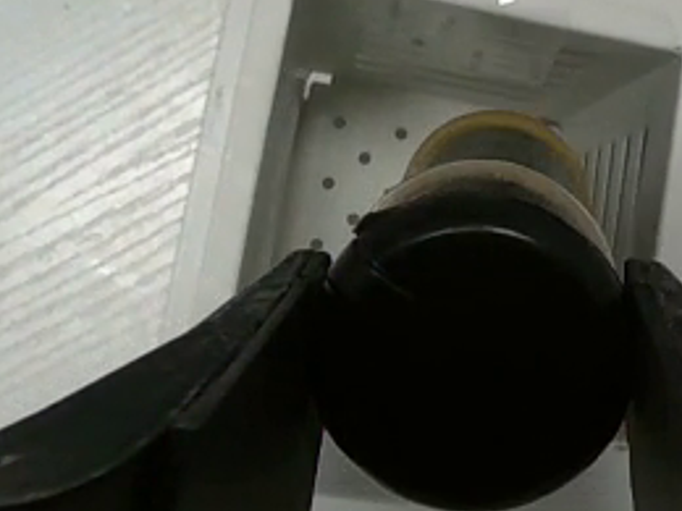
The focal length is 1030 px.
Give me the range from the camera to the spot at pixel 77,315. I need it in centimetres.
32 centimetres

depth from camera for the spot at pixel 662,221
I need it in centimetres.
19 centimetres

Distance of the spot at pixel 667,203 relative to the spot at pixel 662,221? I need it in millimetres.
4 millimetres

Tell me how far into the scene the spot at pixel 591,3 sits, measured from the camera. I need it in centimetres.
19 centimetres

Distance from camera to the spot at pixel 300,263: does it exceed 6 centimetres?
yes

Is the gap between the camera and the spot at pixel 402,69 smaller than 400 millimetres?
yes

